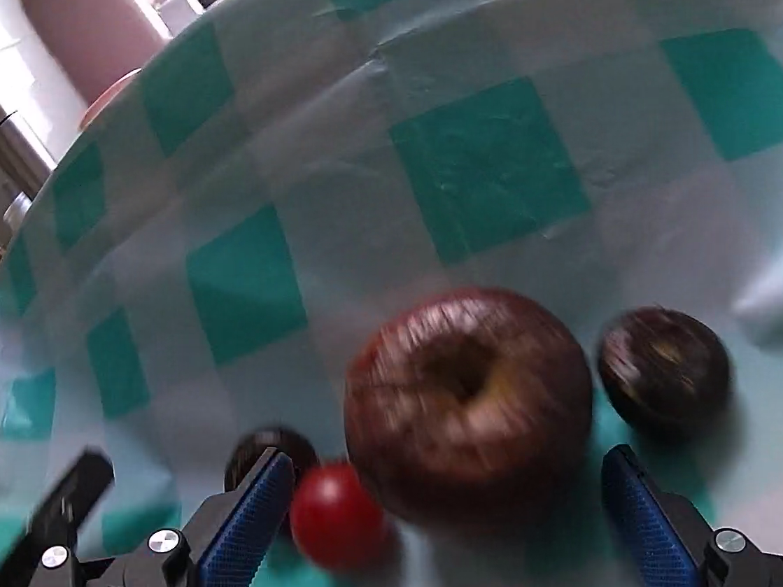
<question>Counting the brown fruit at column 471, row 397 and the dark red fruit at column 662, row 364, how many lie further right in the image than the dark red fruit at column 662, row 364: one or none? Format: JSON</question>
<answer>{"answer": "none"}</answer>
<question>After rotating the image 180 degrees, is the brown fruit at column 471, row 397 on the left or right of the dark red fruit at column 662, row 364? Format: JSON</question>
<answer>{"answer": "right"}</answer>
